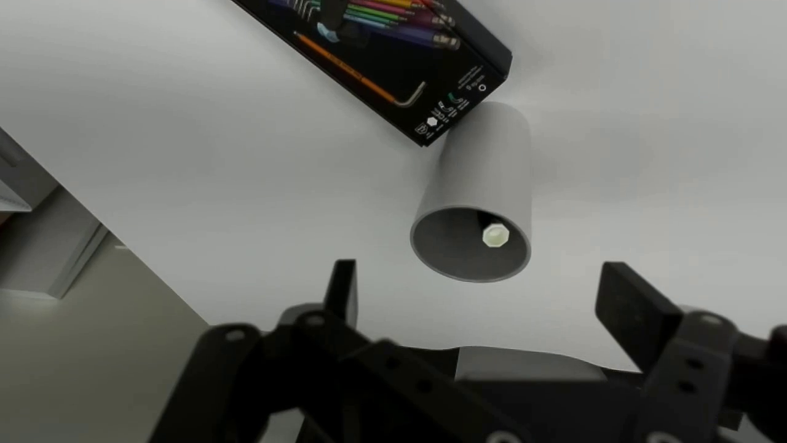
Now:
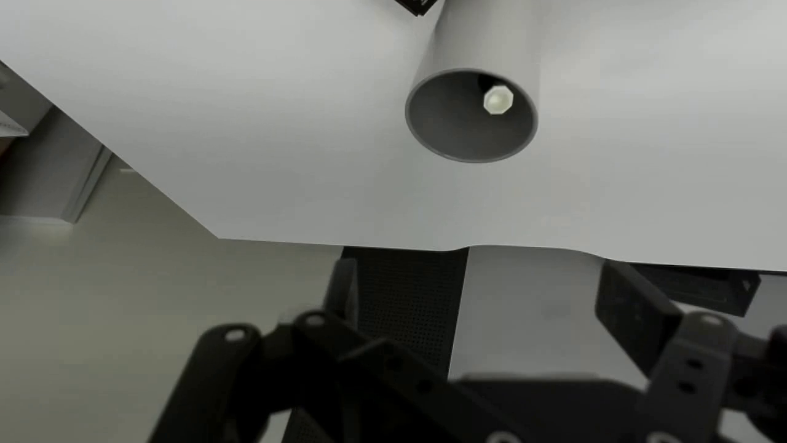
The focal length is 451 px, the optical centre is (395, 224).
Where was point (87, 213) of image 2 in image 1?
[75, 289]
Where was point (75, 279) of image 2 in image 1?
[50, 359]
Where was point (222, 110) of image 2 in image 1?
[232, 209]
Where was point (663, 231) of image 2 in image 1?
hidden
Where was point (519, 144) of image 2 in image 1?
[513, 270]
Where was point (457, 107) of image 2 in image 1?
[456, 233]
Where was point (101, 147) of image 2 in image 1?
[98, 225]
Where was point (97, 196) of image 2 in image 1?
[87, 273]
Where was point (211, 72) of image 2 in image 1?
[227, 177]
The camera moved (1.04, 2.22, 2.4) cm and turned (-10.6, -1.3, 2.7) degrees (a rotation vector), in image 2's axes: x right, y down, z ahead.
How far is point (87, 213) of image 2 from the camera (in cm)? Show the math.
In image 1: (75, 289)
Lens distortion: small
Without the rotation = (75, 289) rotated by (10.6, 1.3, -2.7) degrees = (95, 219)
Parallax in x = 95 − 87 = 8 px, too small to triangulate
Depth ≈ 156.8 cm
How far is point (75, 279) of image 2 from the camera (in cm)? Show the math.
In image 1: (50, 359)
Lens distortion: small
Without the rotation = (50, 359) rotated by (10.6, 1.3, -2.7) degrees = (83, 285)
Parallax in x = 83 − 75 = 8 px, too small to triangulate
Depth ≈ 144.7 cm
